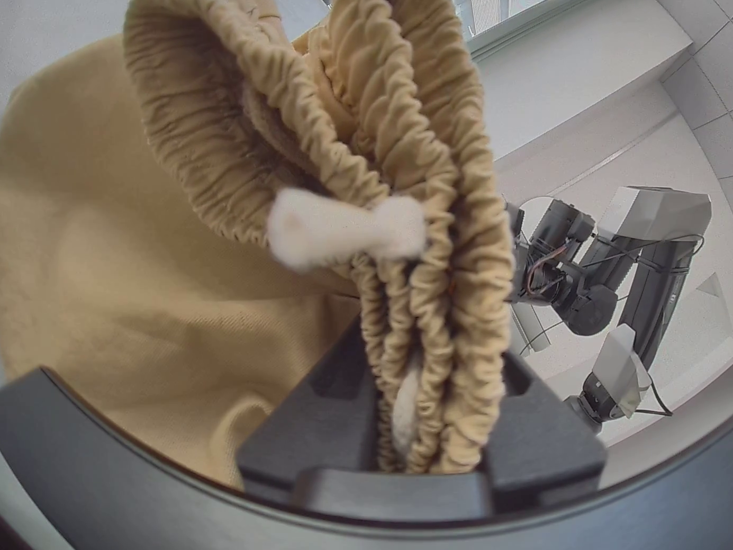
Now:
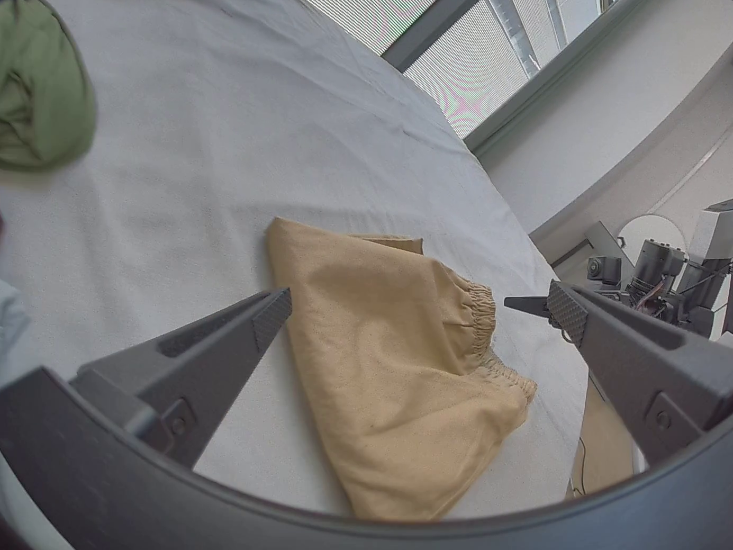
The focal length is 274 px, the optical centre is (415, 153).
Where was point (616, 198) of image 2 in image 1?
[522, 177]
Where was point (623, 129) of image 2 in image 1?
[542, 112]
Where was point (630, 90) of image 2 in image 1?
[556, 77]
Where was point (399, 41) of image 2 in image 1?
out of view
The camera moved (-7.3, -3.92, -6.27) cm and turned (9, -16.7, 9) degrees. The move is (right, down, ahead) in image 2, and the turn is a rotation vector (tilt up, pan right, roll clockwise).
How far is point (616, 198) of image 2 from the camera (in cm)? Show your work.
Match in image 1: (522, 177)
Lens distortion: too large to triangulate
Depth ≈ 209.6 cm
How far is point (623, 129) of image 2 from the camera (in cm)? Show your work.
Match in image 1: (542, 112)
Lens distortion: too large to triangulate
Depth ≈ 167.8 cm
